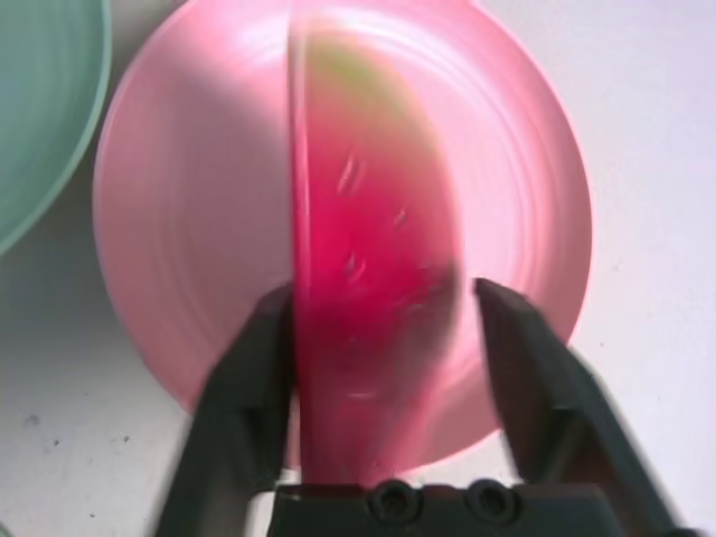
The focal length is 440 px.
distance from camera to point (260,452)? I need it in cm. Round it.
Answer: ~8 cm
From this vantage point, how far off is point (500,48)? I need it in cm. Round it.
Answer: ~19 cm
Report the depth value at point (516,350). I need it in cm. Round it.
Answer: ~10 cm
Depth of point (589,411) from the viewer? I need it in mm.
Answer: ~79 mm
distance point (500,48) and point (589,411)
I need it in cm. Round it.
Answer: ~16 cm
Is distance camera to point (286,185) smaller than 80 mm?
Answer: no
